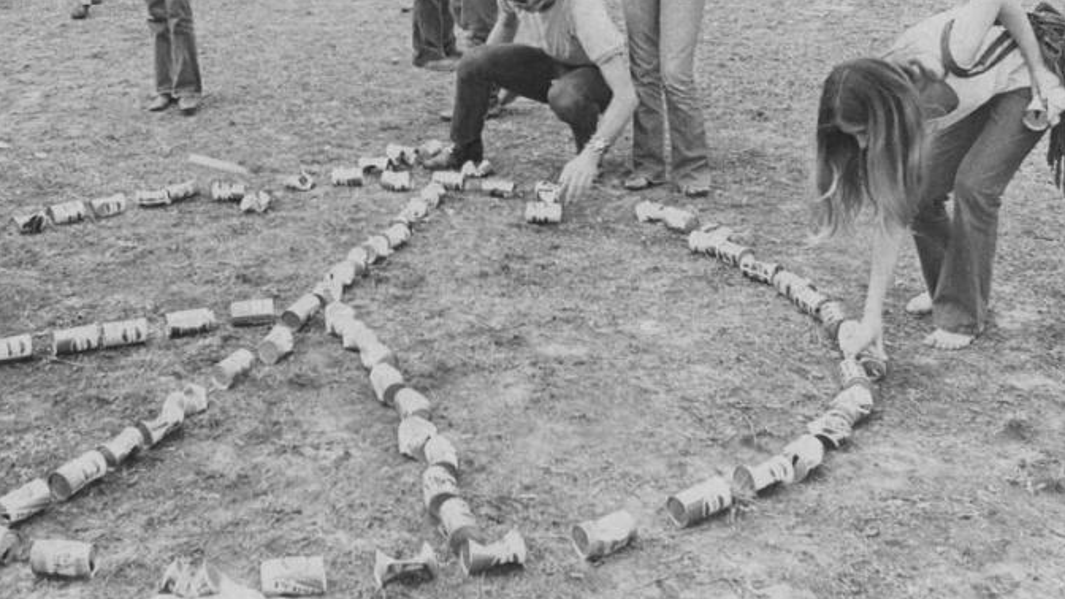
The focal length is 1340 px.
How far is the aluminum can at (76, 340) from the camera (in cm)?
540.2
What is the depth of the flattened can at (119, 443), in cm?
449.6
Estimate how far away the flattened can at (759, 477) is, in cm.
424.2
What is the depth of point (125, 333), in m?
5.47
